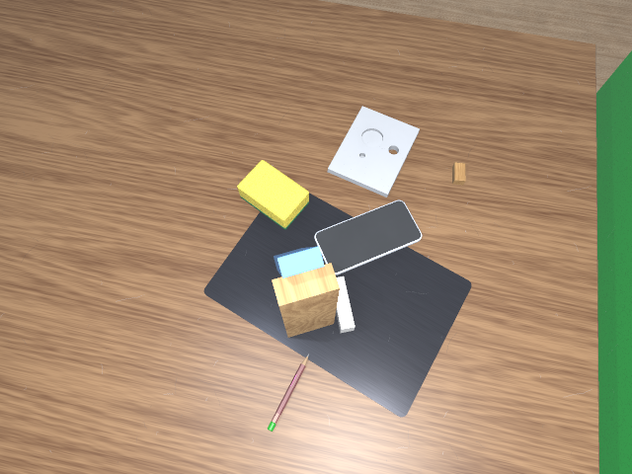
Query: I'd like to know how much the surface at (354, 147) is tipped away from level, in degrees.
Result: 0
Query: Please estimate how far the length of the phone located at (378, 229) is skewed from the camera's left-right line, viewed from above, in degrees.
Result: 23
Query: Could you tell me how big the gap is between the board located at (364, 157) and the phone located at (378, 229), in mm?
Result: 13
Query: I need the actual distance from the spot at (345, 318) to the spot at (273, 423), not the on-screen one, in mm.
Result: 169
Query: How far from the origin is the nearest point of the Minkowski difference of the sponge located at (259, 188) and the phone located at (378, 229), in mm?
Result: 42
